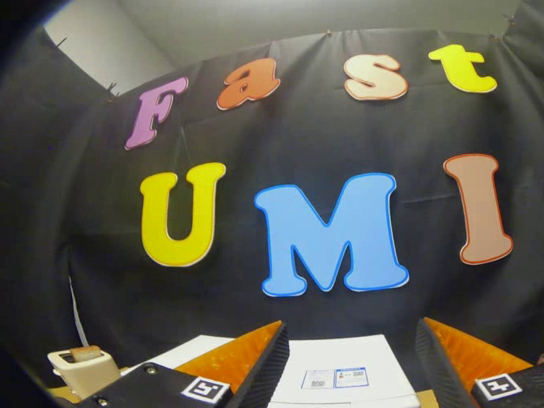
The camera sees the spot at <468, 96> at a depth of 0.52m.
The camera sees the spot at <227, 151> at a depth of 0.70m.
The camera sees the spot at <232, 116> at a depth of 0.74m.
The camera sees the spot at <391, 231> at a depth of 0.50m.
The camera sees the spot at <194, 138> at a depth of 0.76m.
